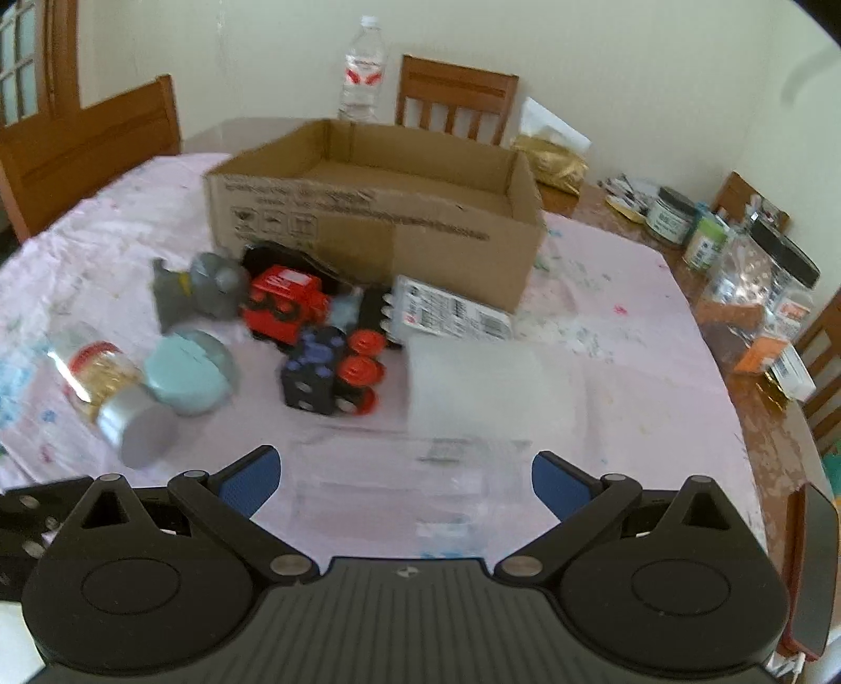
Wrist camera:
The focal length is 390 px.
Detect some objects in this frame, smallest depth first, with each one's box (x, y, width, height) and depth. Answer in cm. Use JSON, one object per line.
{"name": "spice bottle", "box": [48, 323, 128, 145], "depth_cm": 14.8}
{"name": "clear plastic container", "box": [284, 428, 247, 132], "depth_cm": 18.1}
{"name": "teal round lid", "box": [143, 330, 95, 86], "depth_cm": 18.9}
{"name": "red and black toy", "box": [279, 326, 107, 89], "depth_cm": 19.3}
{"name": "gray elephant toy", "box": [151, 253, 99, 81], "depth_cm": 22.4}
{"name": "red and black toy", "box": [243, 265, 87, 82], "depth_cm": 22.9}
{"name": "cardboard box", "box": [205, 120, 341, 192], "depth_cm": 23.8}
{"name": "spice bottle", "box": [683, 210, 46, 62], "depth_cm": 41.8}
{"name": "plastic water bottle", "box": [339, 16, 46, 106], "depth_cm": 45.3}
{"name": "gold foil bag", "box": [511, 134, 77, 63], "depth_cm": 51.6}
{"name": "wooden chair", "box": [395, 55, 124, 90], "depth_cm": 103.3}

